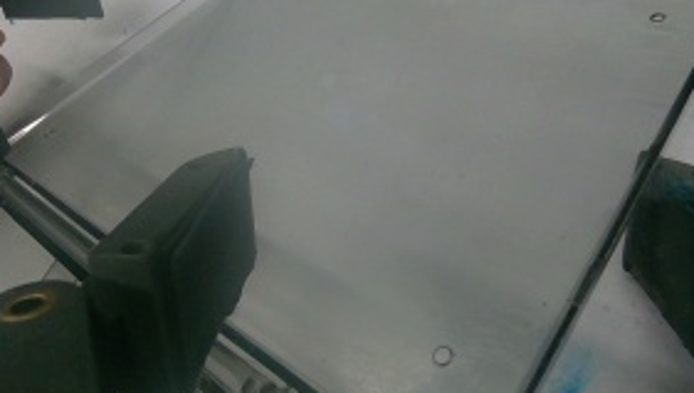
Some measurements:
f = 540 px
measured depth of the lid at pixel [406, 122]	0.147 metres
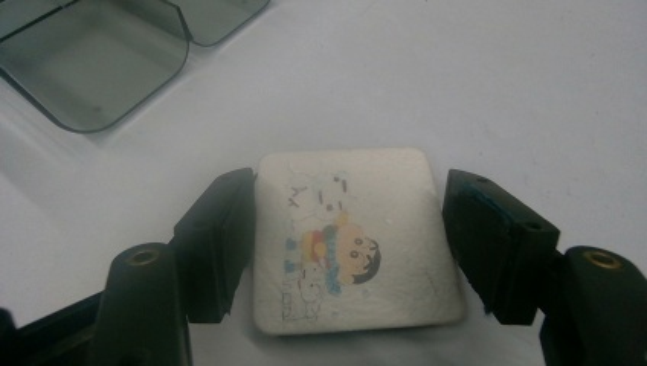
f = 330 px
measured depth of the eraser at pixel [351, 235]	0.087 metres
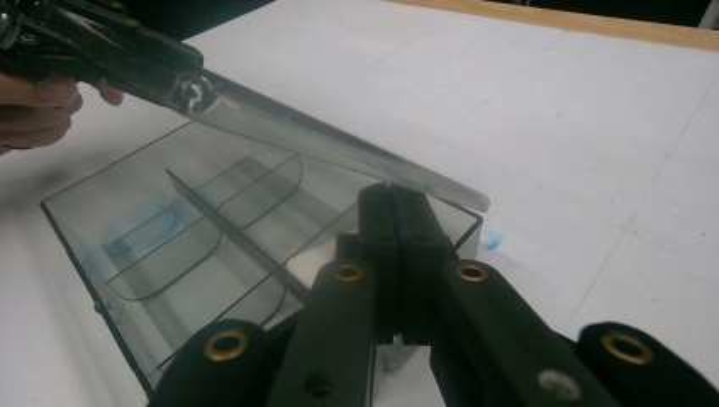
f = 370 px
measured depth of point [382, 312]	0.079 metres
